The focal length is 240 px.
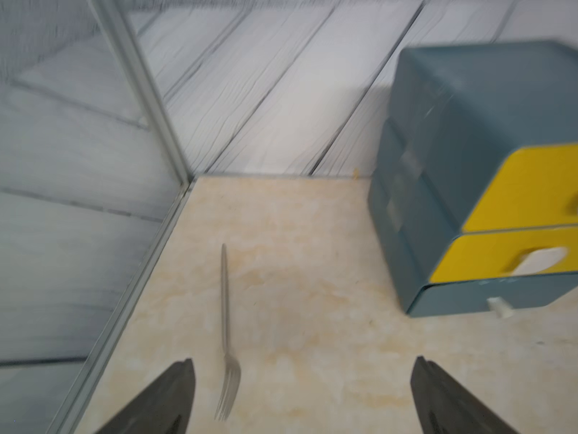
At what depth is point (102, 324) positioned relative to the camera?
0.372 metres

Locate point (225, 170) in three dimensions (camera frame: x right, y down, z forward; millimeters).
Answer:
(-134, -91, 529)

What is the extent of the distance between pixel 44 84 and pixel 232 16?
254 mm

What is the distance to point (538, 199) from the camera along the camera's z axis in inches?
6.83

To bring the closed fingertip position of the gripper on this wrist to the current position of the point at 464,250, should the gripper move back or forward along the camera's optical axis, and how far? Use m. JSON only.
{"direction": "forward", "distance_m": 0.118}

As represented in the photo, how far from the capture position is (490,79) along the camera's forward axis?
21.3 cm

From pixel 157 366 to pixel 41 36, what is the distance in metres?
0.396

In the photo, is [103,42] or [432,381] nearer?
[432,381]

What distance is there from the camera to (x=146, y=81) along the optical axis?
407 millimetres

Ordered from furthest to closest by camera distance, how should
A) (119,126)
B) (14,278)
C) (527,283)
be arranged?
(119,126), (14,278), (527,283)

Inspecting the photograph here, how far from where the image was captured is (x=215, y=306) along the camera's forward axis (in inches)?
12.76

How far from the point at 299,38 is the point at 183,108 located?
228mm

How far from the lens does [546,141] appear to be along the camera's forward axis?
0.147 meters

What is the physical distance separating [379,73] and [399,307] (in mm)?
343

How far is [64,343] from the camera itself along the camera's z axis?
32.5 centimetres

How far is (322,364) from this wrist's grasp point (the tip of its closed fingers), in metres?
0.209

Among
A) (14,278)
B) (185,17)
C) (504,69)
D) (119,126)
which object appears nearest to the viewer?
(504,69)

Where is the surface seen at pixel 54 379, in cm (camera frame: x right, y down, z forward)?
(-28.8, 18.6, 29.6)

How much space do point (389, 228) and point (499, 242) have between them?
0.137 metres

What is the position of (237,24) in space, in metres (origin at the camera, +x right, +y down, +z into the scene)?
(-0.074, -0.263, 0.371)

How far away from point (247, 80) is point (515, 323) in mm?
499

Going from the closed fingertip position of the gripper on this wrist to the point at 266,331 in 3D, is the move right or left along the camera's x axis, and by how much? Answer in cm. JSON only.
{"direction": "left", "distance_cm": 3.1}

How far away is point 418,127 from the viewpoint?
251 millimetres

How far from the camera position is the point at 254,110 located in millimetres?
447

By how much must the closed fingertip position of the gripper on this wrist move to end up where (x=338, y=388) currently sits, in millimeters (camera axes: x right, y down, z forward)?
(51, 119, 161)

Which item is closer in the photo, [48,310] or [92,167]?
[48,310]
